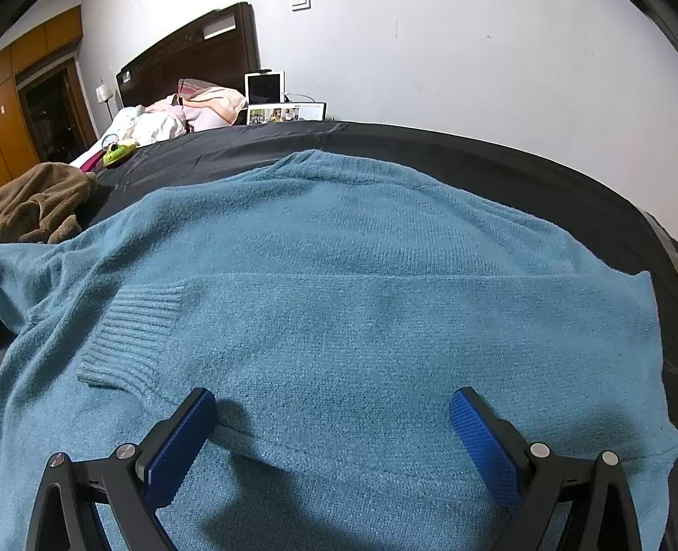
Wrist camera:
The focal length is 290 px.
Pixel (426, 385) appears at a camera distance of 106 mm.
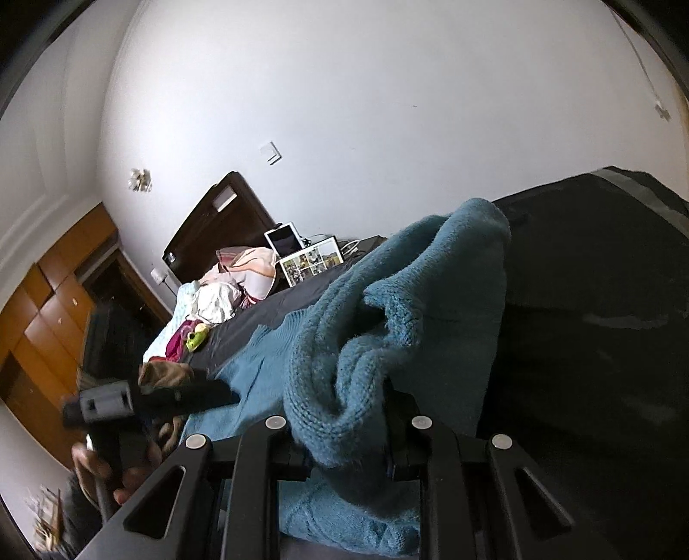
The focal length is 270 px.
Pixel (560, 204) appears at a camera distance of 267 mm.
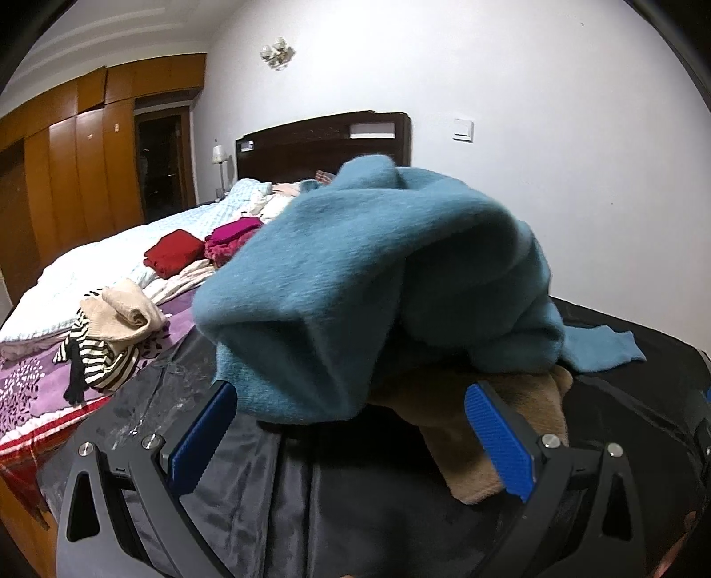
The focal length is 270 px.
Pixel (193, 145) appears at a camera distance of 2817 mm.
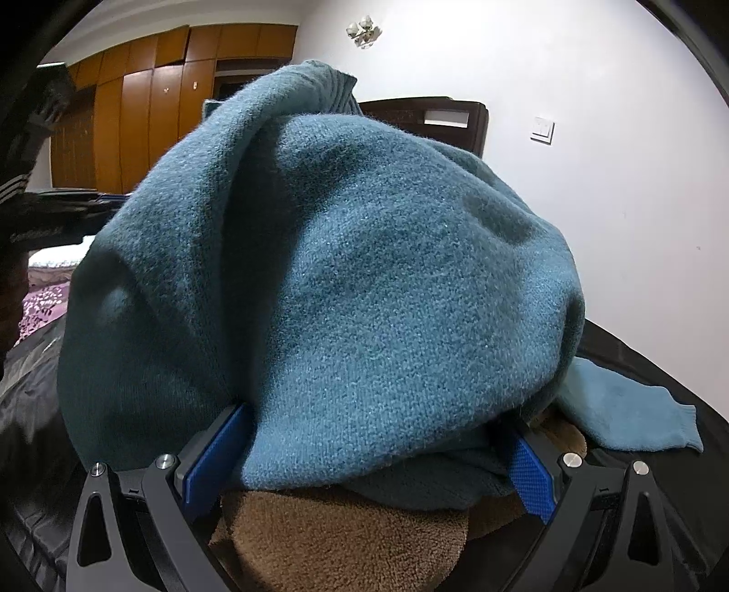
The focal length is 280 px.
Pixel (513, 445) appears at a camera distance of 80 mm.
